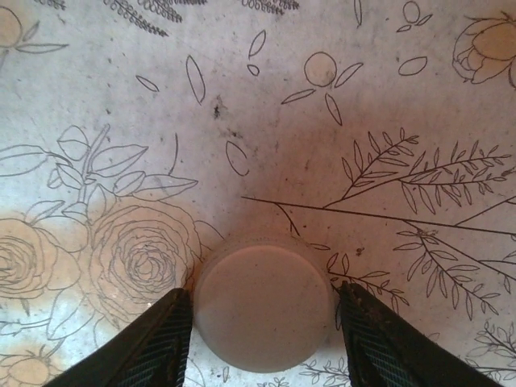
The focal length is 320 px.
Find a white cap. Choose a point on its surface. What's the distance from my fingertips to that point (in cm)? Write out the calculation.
Where the fingertips would meet: at (265, 301), depth ~ 9.6 cm
White cap: at (264, 310), depth ~ 8.6 cm
Forward = object depth - fingertip depth = 8.6 - 9.6 = -1.0 cm
Right of the fingertips ~ 0.0 cm
Down from the fingertips ~ -0.1 cm
Distance = sqrt(forward**2 + right**2 + down**2) = sqrt((-1.0)**2 + 0.0**2 + (-0.1)**2) = 1.0 cm
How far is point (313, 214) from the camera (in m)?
0.09
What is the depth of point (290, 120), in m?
0.09
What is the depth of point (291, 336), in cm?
8.8
